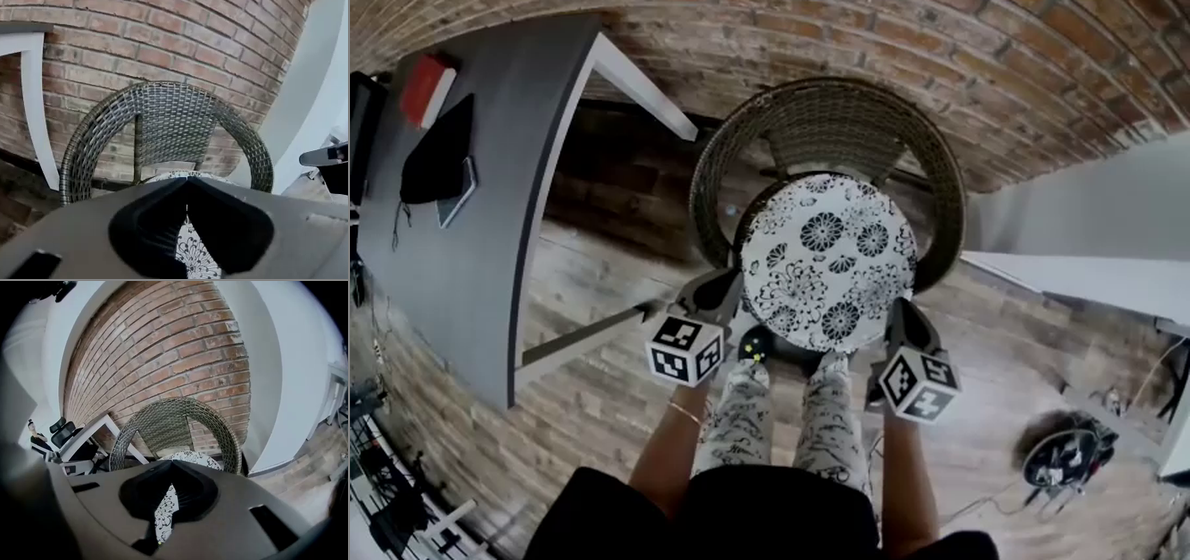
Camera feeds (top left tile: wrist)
Find the depth of the chair seen at (161, 119). Tell me briefly.
About 38.7cm from the camera.
Q: distance between the chair seen at (161, 119) and pixel (81, 18)? Tell me briefly.
The distance is about 40.8cm.
what depth is pixel (81, 18) at
Tell me briefly.
I'd estimate 26.6cm.
How far is pixel (164, 23) from me, looking through this camera? Tell me briefly.
Its depth is about 31.4cm.
